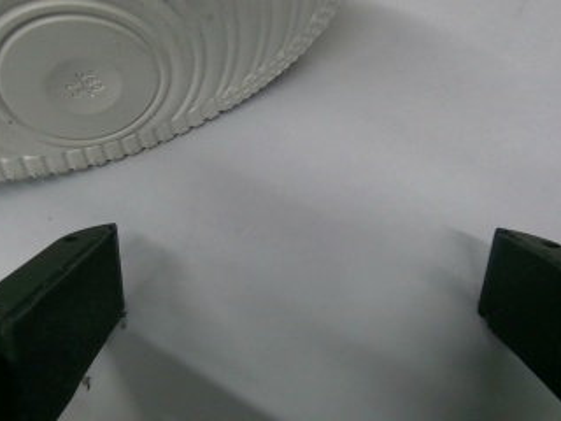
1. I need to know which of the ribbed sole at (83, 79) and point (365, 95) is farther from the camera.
point (365, 95)
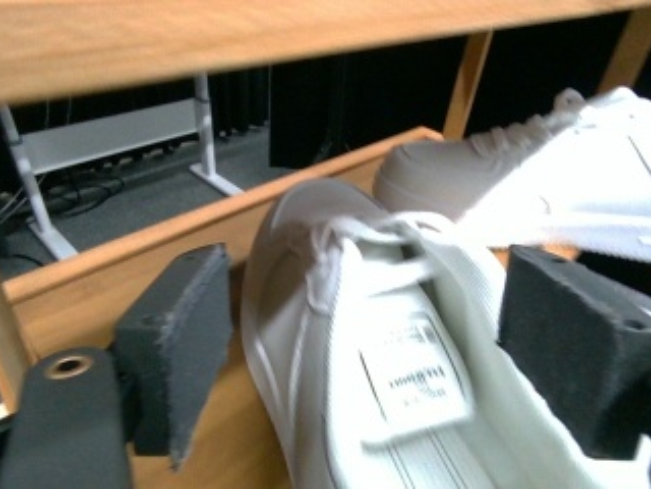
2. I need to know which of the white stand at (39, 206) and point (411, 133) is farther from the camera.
white stand at (39, 206)
